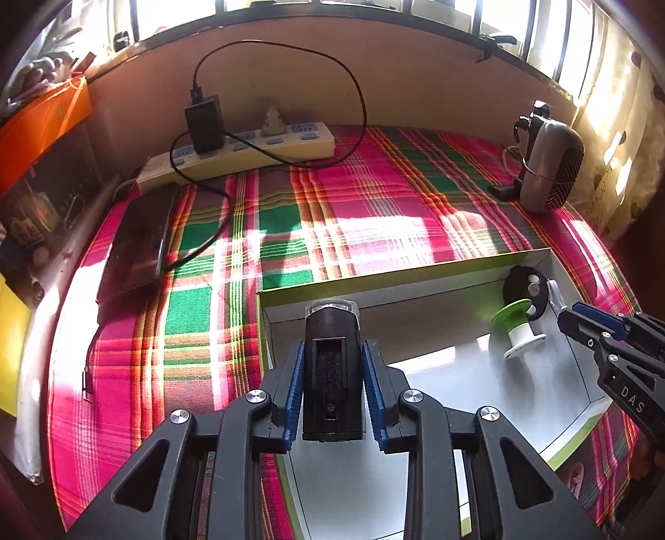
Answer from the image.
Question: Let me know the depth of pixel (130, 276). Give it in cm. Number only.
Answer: 16.2

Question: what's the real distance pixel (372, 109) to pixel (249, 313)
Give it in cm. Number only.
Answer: 38.5

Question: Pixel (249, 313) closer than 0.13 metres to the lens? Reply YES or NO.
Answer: NO

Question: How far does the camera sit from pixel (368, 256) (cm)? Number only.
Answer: 19.4

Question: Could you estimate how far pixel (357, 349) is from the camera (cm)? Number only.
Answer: 11.1

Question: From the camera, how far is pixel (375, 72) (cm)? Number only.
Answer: 29.9

